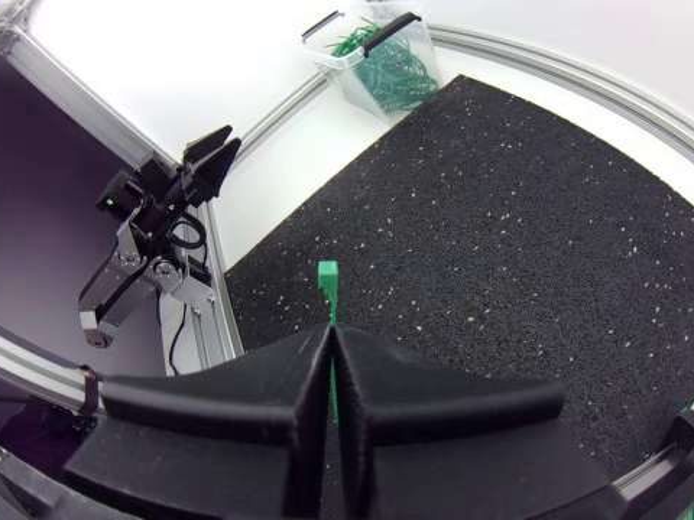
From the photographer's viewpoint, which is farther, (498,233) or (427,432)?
(498,233)

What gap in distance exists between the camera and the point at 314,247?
503 mm

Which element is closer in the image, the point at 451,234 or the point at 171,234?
the point at 451,234

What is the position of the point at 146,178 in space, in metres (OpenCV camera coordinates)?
(-0.277, -0.111, 0.385)

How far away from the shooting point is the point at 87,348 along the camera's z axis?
3.744 feet

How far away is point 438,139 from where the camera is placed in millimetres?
474

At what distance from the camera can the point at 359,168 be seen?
53.6 cm

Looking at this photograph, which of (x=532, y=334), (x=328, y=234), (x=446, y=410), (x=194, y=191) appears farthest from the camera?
(x=328, y=234)

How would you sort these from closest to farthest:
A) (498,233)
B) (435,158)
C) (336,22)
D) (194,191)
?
(498,233)
(194,191)
(435,158)
(336,22)

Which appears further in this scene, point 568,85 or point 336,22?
point 336,22

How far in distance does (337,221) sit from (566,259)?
0.330 metres

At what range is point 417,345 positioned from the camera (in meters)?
0.350

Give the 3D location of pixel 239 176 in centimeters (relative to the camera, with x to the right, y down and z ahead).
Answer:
(-27.0, -20.7, 77.6)

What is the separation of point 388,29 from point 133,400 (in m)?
0.519

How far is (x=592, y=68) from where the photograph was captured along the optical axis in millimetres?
342

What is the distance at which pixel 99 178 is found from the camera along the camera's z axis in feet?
6.252

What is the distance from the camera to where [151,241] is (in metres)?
0.430

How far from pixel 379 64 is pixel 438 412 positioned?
539 millimetres

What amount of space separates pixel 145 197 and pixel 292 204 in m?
0.275

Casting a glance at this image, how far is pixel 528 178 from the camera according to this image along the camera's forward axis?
36.5cm

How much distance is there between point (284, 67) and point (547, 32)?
630mm

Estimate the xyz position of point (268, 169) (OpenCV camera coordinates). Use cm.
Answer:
(-17.9, -20.6, 71.6)

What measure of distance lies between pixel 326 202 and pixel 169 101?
0.518m
